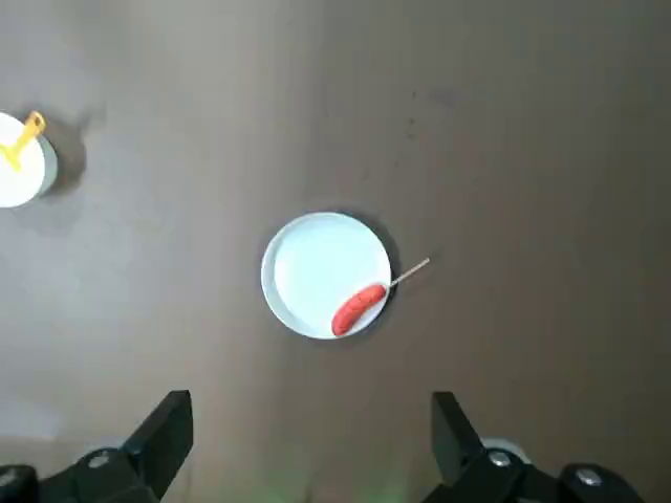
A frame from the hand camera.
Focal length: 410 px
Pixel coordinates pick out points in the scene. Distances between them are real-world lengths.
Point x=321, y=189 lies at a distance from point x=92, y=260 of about 0.350 m.
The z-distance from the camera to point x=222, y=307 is 0.603 m.
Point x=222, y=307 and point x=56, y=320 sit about 0.253 m from each other.
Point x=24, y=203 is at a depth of 0.574 m.
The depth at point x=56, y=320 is 0.604 m.
